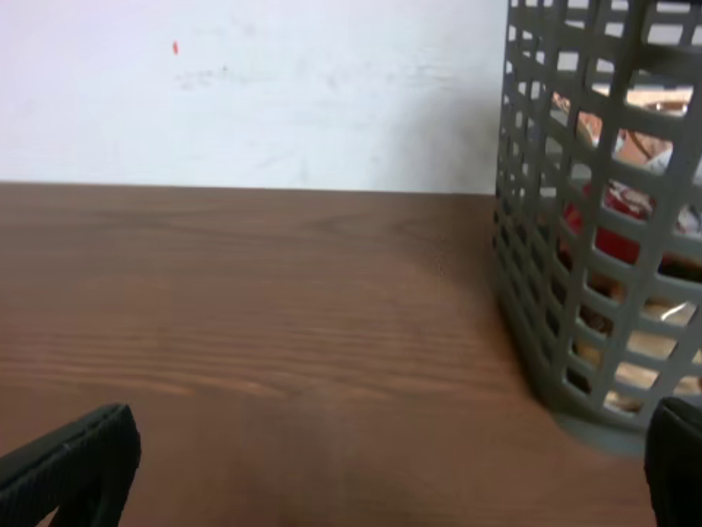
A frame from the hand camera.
<question>Report the depth value at point column 316, row 308. Measure in centimeters.</question>
<answer>Depth: 40.6 centimeters.</answer>
<question>Could you estimate how far point column 243, row 218 is from the camera (centimeters)?</question>
<answer>Depth: 54.8 centimeters.</answer>
<question>Which has the larger distance to the camera, point column 94, row 75 or point column 278, row 289?</question>
<answer>Point column 94, row 75 sits farther back.</answer>
<question>what is the distance from camera to point column 344, row 186 minus the distance to point column 350, row 319
Measure in centimeters.</question>
<answer>Approximately 23.3 centimeters.</answer>
<question>the depth at point column 616, row 56 (centimeters)?</question>
<answer>18.7 centimeters from the camera.</answer>
